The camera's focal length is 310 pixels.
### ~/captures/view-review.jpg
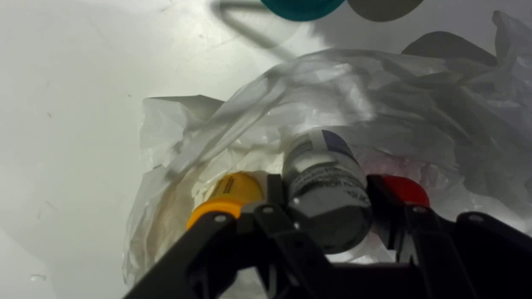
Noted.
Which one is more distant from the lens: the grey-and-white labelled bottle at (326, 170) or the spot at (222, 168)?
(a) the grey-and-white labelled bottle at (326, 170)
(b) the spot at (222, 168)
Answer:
b
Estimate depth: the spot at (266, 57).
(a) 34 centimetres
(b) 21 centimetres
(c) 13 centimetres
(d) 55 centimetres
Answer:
b
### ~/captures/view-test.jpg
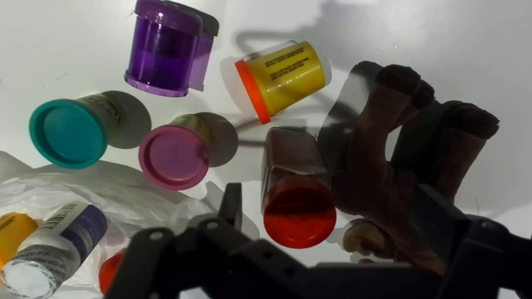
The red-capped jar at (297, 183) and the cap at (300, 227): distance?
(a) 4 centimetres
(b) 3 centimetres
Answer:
b
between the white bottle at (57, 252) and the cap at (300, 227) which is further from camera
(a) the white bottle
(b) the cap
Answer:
a
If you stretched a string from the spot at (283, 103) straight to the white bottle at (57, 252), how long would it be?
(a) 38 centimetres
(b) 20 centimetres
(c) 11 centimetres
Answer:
b
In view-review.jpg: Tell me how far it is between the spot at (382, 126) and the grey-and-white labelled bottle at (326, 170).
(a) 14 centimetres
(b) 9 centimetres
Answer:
b
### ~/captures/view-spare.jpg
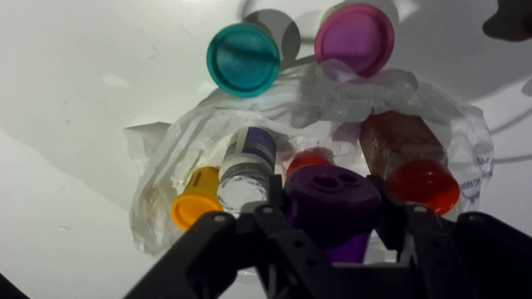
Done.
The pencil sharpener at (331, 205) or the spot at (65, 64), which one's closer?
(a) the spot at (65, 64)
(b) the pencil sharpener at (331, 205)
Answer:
b
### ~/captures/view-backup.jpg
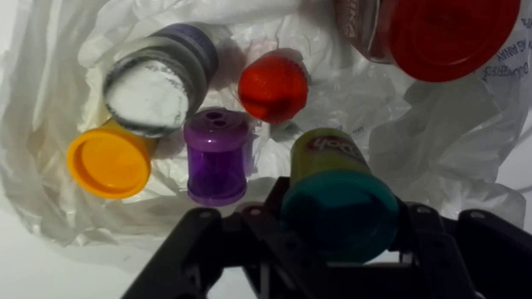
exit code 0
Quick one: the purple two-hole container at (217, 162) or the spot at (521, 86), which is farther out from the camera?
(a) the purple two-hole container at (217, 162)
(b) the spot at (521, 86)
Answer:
a
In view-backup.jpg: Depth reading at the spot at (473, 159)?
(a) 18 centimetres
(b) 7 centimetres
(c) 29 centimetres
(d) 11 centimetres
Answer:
a
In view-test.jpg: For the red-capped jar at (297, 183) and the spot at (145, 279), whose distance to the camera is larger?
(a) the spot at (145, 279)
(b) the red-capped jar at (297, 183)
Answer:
b
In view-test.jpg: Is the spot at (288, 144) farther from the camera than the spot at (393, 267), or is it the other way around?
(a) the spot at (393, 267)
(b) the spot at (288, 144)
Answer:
b
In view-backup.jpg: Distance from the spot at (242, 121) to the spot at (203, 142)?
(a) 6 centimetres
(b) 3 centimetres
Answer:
b
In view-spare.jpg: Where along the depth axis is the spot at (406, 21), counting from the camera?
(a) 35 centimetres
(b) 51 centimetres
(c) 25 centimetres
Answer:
c
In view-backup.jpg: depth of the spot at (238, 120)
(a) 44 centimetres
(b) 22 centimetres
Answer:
b
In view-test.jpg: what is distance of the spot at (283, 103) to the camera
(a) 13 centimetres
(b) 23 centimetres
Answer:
b
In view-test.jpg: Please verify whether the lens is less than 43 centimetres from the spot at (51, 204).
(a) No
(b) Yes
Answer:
b
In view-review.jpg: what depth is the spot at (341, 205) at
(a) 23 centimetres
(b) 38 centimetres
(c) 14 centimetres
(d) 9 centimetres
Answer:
c
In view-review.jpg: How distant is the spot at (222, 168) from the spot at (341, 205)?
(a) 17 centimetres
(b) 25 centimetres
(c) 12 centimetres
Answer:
c
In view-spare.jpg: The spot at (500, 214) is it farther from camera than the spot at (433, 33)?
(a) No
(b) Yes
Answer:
b
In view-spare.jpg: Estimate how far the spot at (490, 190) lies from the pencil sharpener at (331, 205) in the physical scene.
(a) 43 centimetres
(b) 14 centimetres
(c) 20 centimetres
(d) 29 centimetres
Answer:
d
